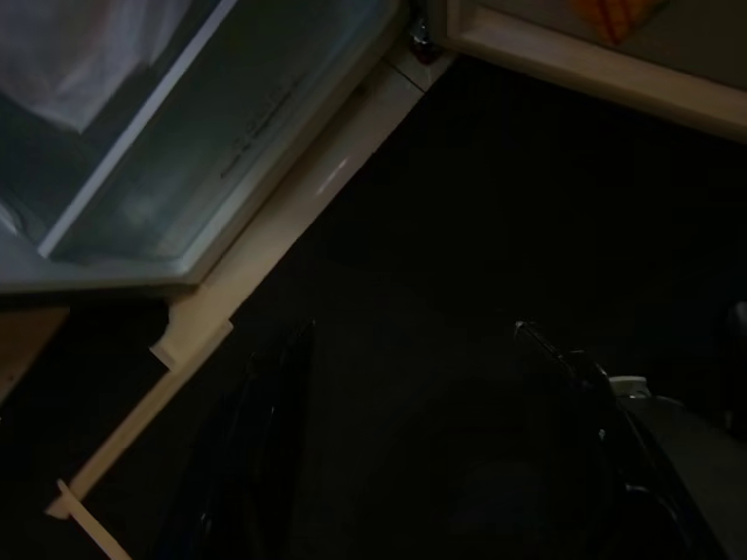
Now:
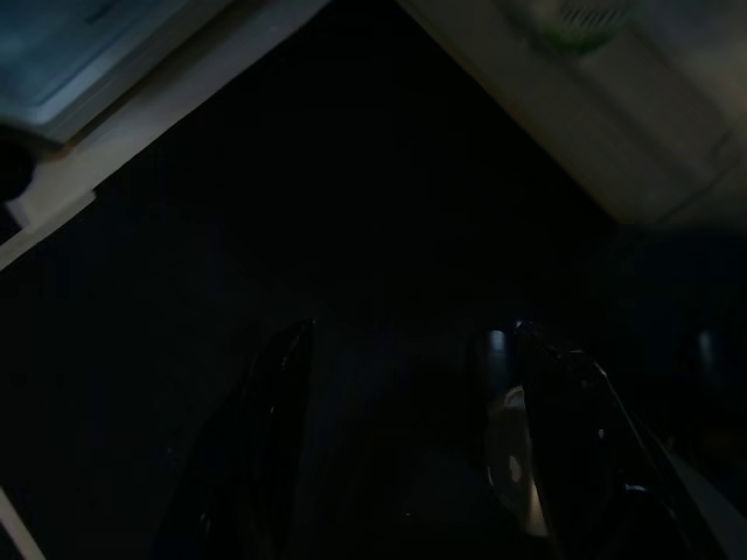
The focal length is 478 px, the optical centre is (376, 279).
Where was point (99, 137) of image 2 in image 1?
[226, 266]
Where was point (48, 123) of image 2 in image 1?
[191, 269]
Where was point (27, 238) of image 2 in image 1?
[175, 378]
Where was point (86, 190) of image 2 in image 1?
[223, 320]
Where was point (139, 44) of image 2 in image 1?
[261, 177]
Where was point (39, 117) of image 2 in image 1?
[181, 267]
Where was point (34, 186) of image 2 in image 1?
[172, 326]
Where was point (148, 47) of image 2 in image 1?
[268, 176]
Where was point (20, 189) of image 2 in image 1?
[160, 333]
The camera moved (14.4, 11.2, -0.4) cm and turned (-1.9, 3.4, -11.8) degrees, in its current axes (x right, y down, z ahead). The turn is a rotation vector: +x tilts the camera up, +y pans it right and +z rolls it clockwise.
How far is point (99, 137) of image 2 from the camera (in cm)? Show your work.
In image 1: (226, 266)
Lens distortion: small
With the camera's turn undone = (226, 266) rotated by (1.9, -3.4, 11.8) degrees = (202, 216)
Shift in x = 202 − 99 = 103 px
Pixels from centre = 202 − 376 = -174 px
Depth = (focal length × move right − pixels from centre × move ahead) ÷ shift = (478 × 14.4 − (-174) × (-0.4)) ÷ 103 = (6883.2 − 69.6) ÷ 103 = 6813.6 ÷ 103 = 66.2 cm
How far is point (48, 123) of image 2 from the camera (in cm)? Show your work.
In image 1: (191, 269)
Lens distortion: small
With the camera's turn undone = (191, 269) rotated by (1.9, -3.4, 11.8) degrees = (165, 211)
Shift in x = 165 − 48 = 117 px
Pixels from centre = 165 − 376 = -211 px
Depth = (focal length × move right − pixels from centre × move ahead) ÷ shift = (478 × 14.4 − (-211) × (-0.4)) ÷ 117 = (6883.2 − 84.4) ÷ 117 = 6798.8 ÷ 117 = 58.1 cm
